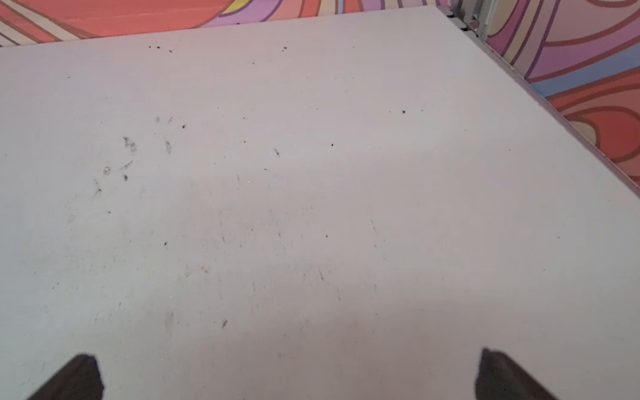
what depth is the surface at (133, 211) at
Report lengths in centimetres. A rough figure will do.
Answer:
23 cm
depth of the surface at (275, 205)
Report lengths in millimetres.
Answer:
237 mm
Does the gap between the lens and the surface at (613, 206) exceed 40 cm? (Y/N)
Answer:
N
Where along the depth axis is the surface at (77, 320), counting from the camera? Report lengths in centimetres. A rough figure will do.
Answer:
19 cm
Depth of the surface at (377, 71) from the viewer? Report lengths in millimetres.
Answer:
332 mm
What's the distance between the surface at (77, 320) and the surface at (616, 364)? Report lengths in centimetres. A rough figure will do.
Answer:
24 cm
